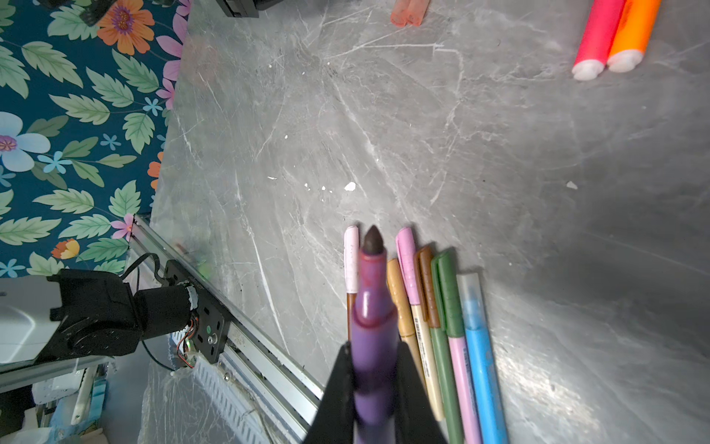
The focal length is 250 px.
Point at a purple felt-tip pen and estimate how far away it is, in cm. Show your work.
Position in the image: (373, 378)
Endpoints: (351, 334), (398, 334)
Size in the image = 398 - 351 = 47 px
Real size ~ 1.3 cm
Distance from the camera = focal length * real size / size in the image = 250 * 1.3 / 47 = 6.9 cm
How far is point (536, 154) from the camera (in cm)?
17.2
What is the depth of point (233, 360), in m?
0.33
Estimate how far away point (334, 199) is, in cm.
26.3
